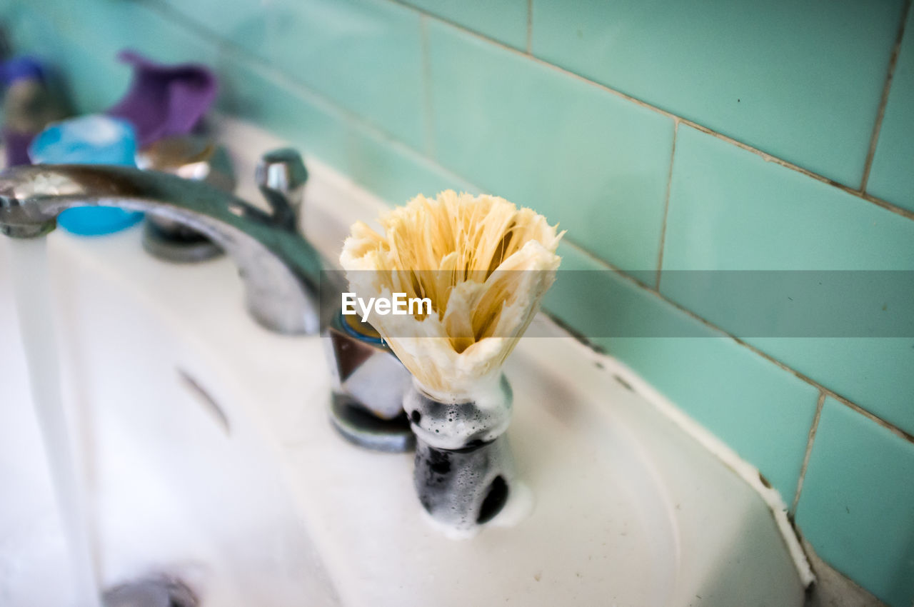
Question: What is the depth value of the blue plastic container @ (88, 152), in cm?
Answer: About 67.3 cm from the camera.

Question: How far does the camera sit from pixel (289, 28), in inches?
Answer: I'd estimate 25.3 in.

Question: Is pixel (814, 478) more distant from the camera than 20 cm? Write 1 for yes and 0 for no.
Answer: 1

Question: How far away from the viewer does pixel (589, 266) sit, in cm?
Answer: It's roughly 53.5 cm from the lens.

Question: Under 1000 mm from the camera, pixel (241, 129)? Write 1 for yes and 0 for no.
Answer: 1

